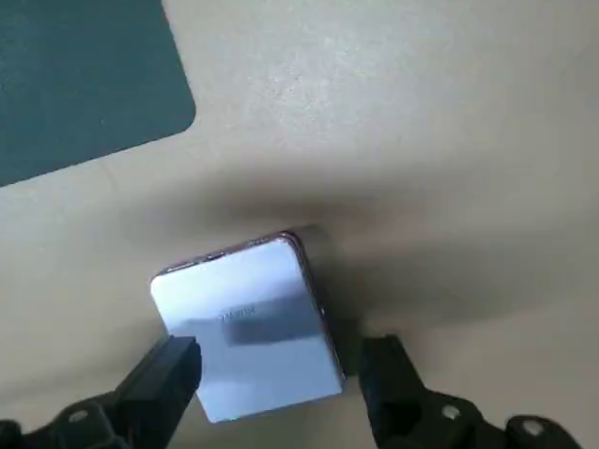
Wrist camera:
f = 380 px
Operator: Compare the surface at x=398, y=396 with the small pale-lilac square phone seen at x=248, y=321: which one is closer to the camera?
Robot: The closer one is the surface at x=398, y=396.
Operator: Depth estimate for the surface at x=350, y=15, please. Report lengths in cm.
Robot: Close to 16.2 centimetres.
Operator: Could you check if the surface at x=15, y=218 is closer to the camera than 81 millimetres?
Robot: No
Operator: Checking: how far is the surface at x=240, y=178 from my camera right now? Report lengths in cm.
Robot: It's about 17.9 centimetres away.
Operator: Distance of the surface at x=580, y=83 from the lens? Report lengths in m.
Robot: The surface at x=580, y=83 sits about 0.163 metres away.
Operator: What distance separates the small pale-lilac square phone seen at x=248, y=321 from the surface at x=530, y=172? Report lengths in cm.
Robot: ~14.8 centimetres
